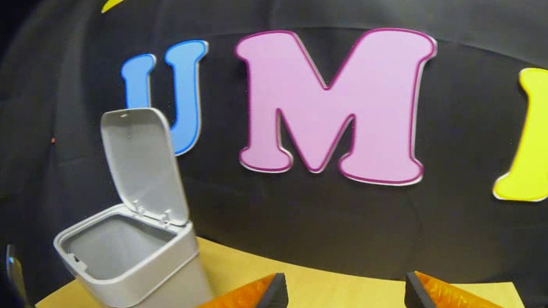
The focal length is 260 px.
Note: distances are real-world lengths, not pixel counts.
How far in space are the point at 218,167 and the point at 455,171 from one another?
20.33 inches

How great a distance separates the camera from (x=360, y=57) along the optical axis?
379 mm

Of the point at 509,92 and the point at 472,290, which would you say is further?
the point at 472,290

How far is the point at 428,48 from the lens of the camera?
0.324m

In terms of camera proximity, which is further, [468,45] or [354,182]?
[354,182]

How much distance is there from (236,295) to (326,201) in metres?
0.414

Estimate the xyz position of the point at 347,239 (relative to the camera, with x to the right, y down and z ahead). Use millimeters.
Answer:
(163, 224, 525)

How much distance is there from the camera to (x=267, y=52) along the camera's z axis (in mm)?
448

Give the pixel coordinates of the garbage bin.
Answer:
(130,258)

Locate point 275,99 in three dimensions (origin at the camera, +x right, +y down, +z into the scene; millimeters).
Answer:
(-1, -118, 470)

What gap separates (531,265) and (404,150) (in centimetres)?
53.4

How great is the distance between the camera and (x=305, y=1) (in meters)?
0.391

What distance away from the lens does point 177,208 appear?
0.360 meters

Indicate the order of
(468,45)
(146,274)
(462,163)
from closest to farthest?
1. (146,274)
2. (468,45)
3. (462,163)

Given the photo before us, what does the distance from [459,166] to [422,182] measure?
80 millimetres

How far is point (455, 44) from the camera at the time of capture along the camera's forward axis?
30.2 cm

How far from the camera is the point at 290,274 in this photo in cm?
61.7

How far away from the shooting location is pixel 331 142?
0.451 meters
